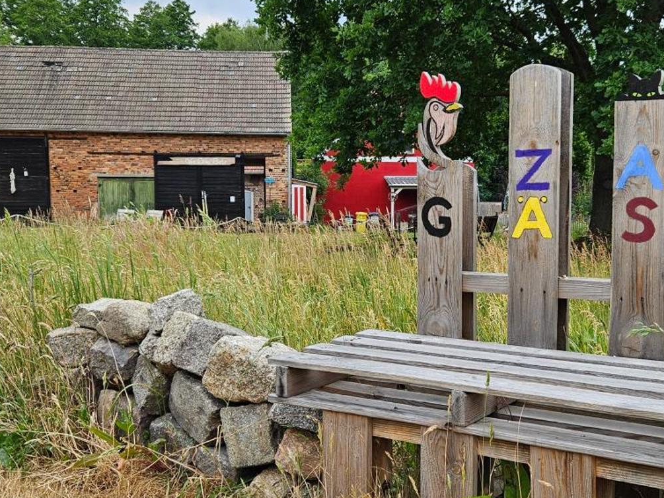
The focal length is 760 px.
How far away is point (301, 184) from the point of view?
27506mm

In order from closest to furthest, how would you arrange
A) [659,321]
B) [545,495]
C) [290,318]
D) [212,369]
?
[545,495] → [659,321] → [212,369] → [290,318]

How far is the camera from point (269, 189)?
22439mm

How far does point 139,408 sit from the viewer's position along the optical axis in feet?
12.0

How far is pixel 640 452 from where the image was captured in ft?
6.61

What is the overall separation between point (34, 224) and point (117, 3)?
49477mm

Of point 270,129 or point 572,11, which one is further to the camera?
point 270,129

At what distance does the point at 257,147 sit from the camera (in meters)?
22.5

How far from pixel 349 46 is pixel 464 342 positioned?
8.11 m

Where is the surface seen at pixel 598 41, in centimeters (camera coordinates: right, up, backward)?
(334, 260, -926)

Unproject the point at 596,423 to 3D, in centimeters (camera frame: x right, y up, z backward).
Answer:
(84, -56, -235)

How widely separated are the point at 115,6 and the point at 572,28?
47864 mm

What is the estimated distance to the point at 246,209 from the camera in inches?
880

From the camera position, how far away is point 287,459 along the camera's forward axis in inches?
116

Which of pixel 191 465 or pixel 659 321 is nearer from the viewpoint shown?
pixel 659 321

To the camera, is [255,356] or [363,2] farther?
[363,2]

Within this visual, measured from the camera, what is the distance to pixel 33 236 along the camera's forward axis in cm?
692

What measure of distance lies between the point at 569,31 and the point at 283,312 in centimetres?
858

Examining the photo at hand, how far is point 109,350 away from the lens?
12.6 ft

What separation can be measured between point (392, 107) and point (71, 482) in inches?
341

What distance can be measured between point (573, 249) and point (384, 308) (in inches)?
174

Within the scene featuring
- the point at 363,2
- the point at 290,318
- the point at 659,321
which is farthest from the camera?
the point at 363,2

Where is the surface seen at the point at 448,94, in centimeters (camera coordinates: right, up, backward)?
(50, 65, -317)
